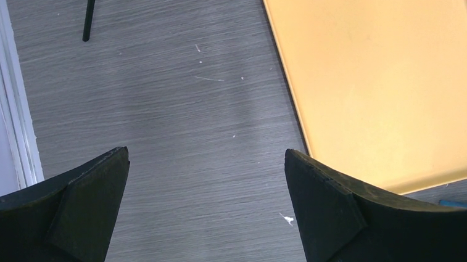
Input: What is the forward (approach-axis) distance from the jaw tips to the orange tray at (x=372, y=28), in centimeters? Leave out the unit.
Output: 20.1
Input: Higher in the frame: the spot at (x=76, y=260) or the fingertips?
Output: the fingertips
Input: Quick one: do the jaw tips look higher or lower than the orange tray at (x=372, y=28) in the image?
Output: lower
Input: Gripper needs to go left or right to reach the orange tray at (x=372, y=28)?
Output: right
